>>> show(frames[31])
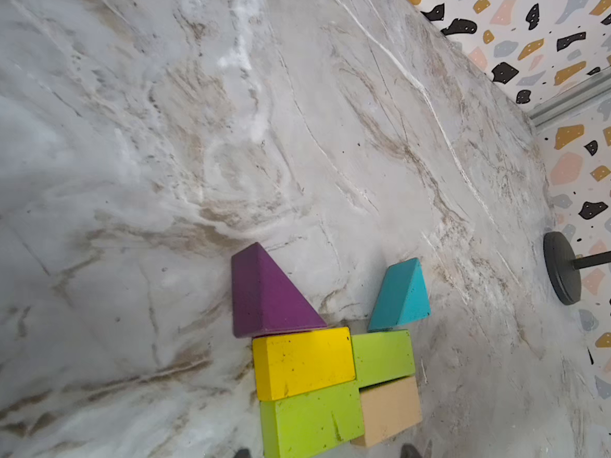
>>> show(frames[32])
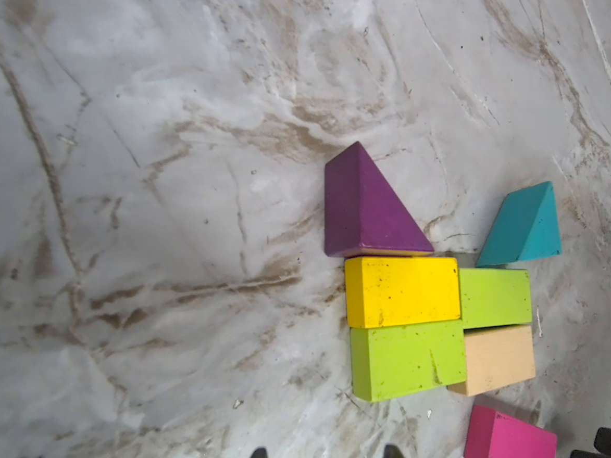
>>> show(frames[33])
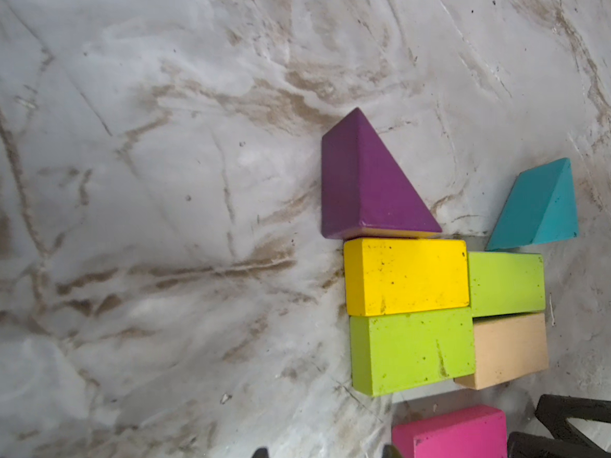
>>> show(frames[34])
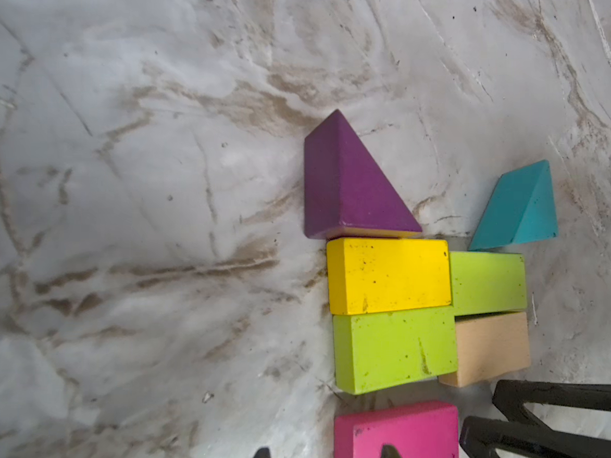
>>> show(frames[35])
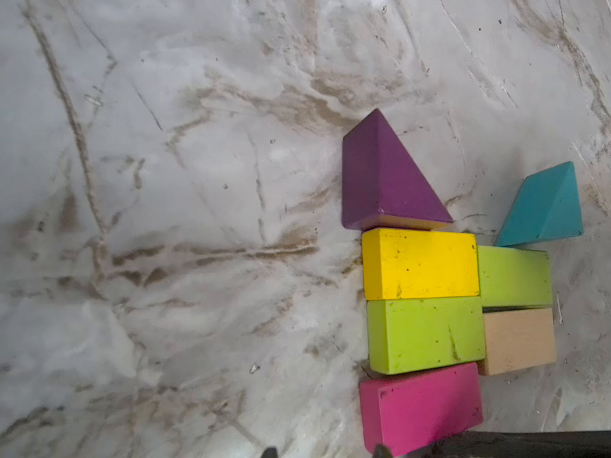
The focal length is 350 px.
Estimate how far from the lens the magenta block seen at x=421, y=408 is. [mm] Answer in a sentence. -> It's 144 mm away.
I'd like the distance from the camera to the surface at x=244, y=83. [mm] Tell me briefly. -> Close to 156 mm.
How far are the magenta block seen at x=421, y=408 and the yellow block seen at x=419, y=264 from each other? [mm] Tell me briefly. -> Looks like 59 mm.
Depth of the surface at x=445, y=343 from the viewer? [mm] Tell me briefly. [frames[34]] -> Depth: 158 mm.
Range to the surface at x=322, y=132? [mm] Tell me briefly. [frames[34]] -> 142 mm or so.
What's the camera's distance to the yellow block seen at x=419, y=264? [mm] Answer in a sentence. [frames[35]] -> That's 158 mm.
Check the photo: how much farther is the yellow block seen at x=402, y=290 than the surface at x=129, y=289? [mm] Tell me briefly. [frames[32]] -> 33 mm behind.
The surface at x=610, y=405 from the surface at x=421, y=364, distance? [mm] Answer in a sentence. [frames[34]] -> They're about 96 mm apart.
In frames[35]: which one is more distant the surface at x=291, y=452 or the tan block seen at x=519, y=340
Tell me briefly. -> Probably the tan block seen at x=519, y=340.
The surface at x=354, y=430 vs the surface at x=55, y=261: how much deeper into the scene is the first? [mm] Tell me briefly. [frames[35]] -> About 29 mm.
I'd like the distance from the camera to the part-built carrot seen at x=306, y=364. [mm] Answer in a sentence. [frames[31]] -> It's 185 mm away.
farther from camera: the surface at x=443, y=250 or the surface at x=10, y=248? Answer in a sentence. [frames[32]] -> The surface at x=443, y=250 is the more distant one.
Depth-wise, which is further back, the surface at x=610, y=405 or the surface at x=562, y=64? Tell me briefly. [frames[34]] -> Farther: the surface at x=562, y=64
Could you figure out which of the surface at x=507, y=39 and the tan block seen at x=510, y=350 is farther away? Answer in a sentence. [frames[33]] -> The surface at x=507, y=39 is further.
